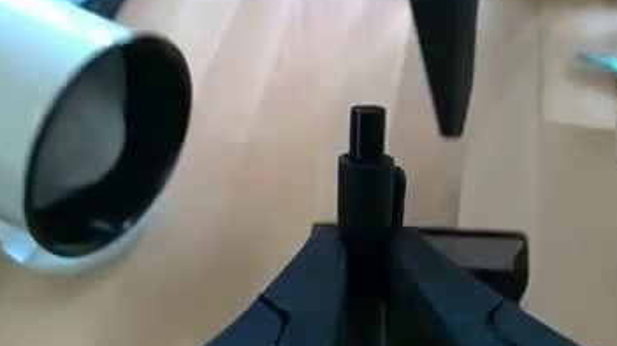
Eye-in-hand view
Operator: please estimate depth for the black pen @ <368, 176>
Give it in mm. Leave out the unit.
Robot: 103
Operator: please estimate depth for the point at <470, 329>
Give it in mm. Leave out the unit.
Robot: 67
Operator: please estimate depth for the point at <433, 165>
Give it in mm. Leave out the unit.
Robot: 359
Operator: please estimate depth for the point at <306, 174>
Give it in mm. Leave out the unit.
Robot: 367
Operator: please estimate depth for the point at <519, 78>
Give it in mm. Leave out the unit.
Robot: 390
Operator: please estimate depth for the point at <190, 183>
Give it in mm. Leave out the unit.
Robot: 373
